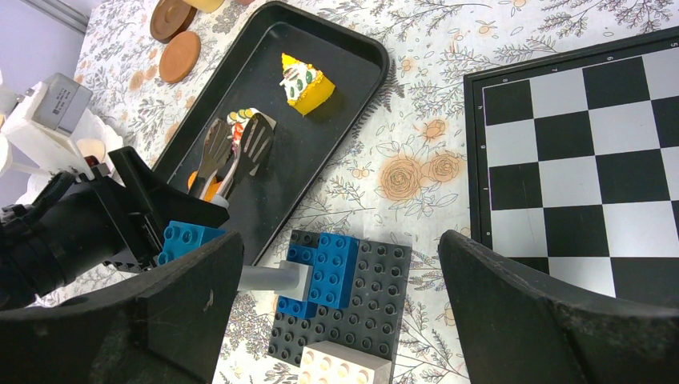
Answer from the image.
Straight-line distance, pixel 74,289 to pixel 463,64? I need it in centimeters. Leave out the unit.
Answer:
64.1
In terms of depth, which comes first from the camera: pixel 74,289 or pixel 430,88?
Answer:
pixel 430,88
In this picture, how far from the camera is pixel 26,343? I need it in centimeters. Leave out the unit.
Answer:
4.9
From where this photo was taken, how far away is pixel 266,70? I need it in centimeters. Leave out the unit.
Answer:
45.3
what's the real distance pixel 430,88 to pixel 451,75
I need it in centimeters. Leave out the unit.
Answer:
2.2
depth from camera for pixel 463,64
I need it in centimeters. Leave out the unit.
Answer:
32.8
